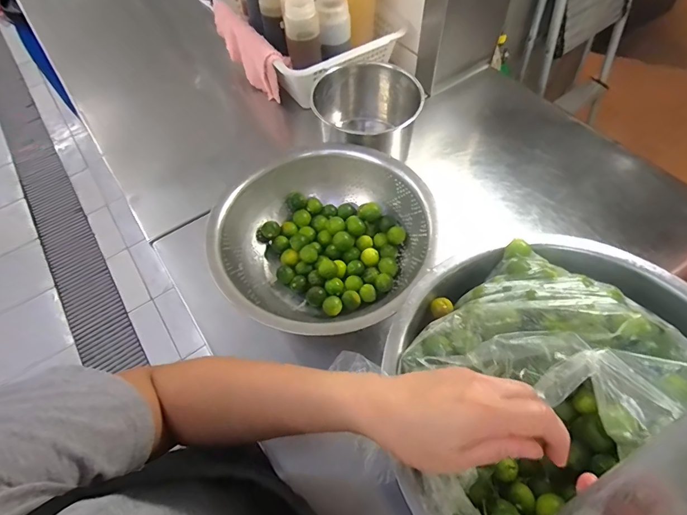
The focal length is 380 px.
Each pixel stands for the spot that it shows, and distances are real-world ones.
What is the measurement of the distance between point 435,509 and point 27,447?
26.7 centimetres

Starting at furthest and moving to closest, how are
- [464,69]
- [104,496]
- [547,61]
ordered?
[547,61]
[464,69]
[104,496]

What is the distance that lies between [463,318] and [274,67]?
0.546 meters

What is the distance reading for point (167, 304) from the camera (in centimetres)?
155.8

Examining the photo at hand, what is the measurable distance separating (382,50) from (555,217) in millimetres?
430

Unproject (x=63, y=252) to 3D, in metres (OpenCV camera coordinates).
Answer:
(-1.234, -0.021, 1.687)

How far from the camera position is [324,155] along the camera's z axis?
55.6 centimetres

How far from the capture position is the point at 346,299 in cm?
51.1

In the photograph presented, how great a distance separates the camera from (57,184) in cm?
182.2

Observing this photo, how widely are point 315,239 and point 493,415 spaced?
0.381m

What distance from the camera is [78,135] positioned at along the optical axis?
7.364 ft

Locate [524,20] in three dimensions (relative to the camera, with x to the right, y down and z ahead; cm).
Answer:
(51.4, -67.4, 109.0)

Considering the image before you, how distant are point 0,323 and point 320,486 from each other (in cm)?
178.0

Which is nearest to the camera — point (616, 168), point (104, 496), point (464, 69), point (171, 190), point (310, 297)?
point (104, 496)

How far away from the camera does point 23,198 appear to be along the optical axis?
1.821 meters

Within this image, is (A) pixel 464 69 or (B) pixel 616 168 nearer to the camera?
(B) pixel 616 168

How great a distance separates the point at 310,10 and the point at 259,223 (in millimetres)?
350

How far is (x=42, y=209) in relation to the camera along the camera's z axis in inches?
70.08

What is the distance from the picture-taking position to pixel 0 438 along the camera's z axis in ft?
0.659

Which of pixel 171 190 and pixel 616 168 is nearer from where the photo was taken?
pixel 616 168

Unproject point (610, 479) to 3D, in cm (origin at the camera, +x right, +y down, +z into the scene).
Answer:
(14.7, 12.3, 21.2)

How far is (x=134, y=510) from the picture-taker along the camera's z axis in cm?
20.6

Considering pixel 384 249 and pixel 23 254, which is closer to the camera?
pixel 384 249
